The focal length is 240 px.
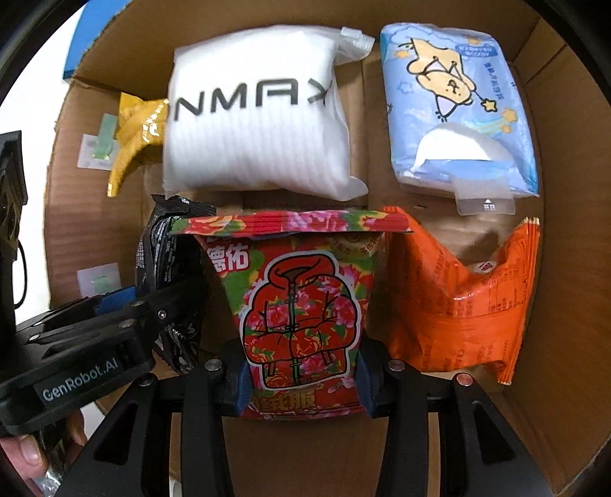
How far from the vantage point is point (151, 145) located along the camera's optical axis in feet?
0.350

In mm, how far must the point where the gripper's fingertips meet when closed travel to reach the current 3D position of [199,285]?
70

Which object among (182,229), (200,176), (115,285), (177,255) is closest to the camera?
(182,229)

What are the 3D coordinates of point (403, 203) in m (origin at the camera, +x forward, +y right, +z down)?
(0.107, 0.050, -0.028)

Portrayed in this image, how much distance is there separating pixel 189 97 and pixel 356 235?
0.309 feet

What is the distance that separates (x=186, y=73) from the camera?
7.6 centimetres

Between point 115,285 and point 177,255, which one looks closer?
point 177,255

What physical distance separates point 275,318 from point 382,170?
0.086 m

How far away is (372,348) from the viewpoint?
8.8cm

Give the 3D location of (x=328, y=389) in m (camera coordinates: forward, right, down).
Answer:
(0.090, 0.011, 0.056)

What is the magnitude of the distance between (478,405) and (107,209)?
258mm

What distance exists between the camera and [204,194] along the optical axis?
0.476ft

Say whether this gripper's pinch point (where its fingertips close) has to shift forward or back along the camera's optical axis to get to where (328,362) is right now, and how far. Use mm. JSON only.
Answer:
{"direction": "back", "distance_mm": 43}

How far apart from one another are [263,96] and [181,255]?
10.2cm

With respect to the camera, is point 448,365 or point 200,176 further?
point 200,176

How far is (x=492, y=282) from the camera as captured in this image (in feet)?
0.209

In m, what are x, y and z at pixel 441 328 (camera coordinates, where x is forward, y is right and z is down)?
(0.073, 0.050, 0.025)

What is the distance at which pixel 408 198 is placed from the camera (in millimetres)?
106

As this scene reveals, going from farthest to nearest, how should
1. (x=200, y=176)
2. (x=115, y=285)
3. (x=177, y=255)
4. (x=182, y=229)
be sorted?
(x=115, y=285) → (x=177, y=255) → (x=200, y=176) → (x=182, y=229)

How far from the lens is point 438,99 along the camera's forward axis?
64 mm

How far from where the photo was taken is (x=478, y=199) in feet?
0.223

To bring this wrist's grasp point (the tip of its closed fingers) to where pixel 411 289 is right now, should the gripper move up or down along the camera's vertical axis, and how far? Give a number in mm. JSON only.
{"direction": "up", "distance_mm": 25}

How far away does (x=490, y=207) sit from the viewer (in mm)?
66

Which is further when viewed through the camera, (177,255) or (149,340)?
(177,255)

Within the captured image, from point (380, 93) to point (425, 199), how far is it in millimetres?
62

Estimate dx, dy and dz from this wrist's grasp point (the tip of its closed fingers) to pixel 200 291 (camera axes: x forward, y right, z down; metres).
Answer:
(0.008, -0.067, -0.016)

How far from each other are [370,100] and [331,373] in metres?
0.134
